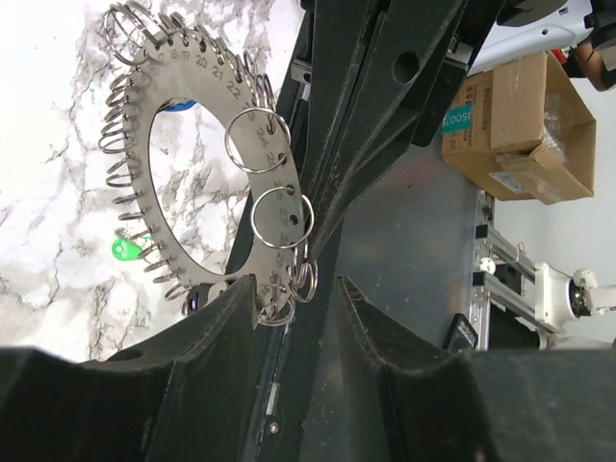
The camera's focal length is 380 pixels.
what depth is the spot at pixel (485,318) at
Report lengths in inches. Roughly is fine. 31 in
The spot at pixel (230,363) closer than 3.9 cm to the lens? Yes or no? No
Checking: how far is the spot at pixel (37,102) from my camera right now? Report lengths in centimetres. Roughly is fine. 33 cm
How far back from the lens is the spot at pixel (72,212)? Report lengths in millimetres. 339 mm
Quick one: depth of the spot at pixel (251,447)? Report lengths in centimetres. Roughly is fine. 42 cm
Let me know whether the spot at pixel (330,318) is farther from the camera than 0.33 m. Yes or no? Yes
